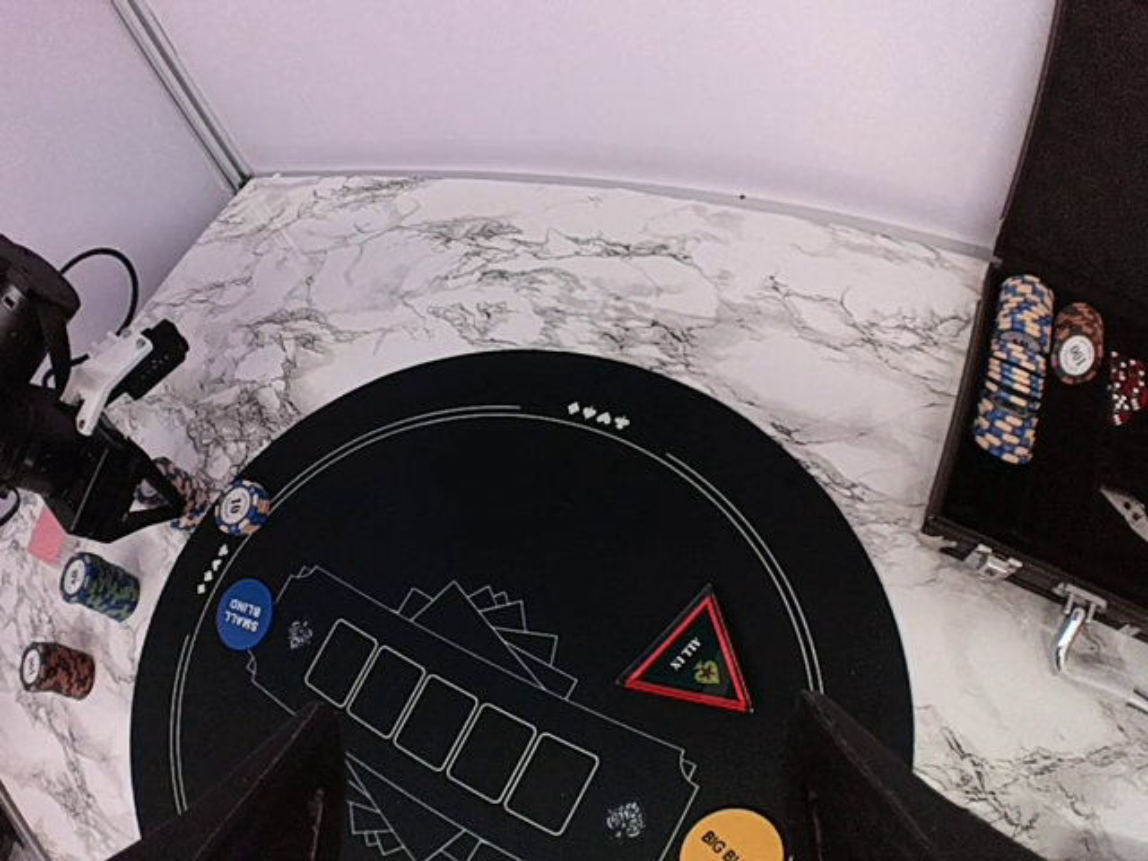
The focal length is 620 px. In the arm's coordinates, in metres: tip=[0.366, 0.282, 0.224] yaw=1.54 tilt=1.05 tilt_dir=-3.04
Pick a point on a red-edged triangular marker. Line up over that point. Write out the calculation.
Red-edged triangular marker: pixel (687, 664)
Spot straight below the gripper: (657, 766)
Offset right in the picture ≈ 0.017 m
Offset up in the picture ≈ 0.050 m
Picture right, in the arm's axes = (cos(yaw), sin(yaw)) = (cos(1.54), sin(1.54)) = (0.031, 1.000)
Picture up, in the arm's axes = (-sin(yaw), cos(yaw)) = (-1.000, 0.031)
Move = offset right * picture right + offset up * picture up = 0.017 * (0.031, 1.000) + 0.050 * (-1.000, 0.031) = (-0.049, 0.019) m
Target = tip + move = (0.366, 0.282) + (-0.049, 0.019) = (0.317, 0.301) m
Distance to move = sqrt((-0.049)^2 + 0.019^2) = 0.053 m
Lined up already (within 0.02 m)? 0.053 >= 0.02, so no
